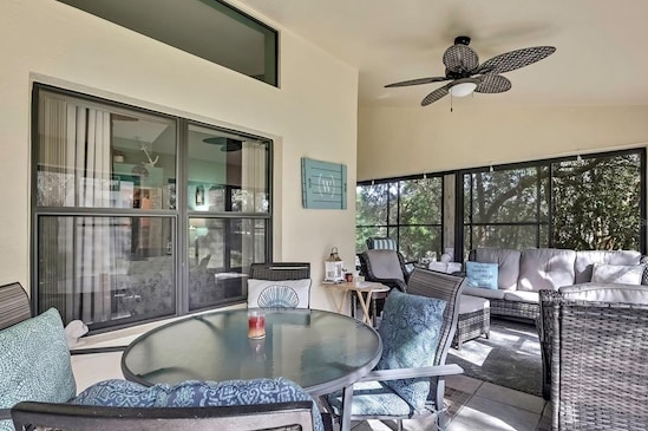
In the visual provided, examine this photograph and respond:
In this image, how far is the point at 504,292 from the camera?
461cm

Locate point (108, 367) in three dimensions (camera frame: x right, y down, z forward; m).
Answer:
(-1.52, 1.07, 2.33)

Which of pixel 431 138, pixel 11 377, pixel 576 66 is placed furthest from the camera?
pixel 431 138

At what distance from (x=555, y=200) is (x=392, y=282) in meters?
2.84

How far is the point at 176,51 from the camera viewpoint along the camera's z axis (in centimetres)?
269

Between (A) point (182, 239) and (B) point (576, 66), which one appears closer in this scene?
(A) point (182, 239)

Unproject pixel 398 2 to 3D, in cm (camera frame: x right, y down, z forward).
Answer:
(63, -184, 309)

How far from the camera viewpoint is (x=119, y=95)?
236 centimetres

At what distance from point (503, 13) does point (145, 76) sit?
297 centimetres

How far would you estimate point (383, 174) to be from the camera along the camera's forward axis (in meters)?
7.19

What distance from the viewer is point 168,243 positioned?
2.75 m

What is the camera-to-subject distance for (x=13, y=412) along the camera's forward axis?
1.85 ft

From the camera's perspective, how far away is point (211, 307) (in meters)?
3.04

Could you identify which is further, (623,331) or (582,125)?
(582,125)

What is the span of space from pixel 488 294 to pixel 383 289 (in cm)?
177

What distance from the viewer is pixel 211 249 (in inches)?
122

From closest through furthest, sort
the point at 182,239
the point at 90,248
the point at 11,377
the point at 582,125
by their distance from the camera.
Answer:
the point at 11,377 → the point at 90,248 → the point at 182,239 → the point at 582,125

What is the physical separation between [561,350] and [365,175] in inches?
226

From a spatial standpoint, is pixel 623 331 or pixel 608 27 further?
pixel 608 27

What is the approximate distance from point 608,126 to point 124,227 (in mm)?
5843

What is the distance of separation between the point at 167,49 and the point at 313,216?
215 centimetres

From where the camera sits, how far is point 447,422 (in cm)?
233

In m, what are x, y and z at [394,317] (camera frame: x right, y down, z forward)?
(0.39, 0.57, 1.97)
